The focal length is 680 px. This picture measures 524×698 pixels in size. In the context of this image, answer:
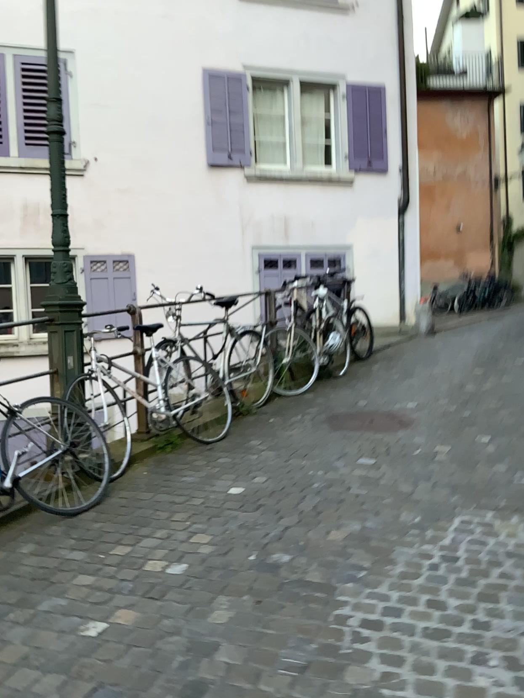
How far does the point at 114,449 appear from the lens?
4.51 metres

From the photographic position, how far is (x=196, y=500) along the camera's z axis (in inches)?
144

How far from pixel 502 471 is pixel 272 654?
2.22 meters

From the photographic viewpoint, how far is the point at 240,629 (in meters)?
2.39

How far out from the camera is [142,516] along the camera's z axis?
345cm

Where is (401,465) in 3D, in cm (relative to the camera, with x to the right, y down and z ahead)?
(85, 71, 412)

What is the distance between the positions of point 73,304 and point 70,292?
0.26ft

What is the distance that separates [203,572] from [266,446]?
1845 millimetres

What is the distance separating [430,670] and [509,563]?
86cm

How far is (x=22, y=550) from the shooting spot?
3085 mm

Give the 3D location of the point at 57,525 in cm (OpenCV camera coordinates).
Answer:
(-101, 87, 338)

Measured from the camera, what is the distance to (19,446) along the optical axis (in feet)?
11.2

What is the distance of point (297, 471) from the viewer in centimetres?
407

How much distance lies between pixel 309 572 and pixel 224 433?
88.6 inches

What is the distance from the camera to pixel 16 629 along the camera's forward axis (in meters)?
2.43

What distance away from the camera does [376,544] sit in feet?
9.99

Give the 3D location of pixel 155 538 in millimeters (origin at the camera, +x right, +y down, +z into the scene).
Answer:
(-497, 881, 3178)
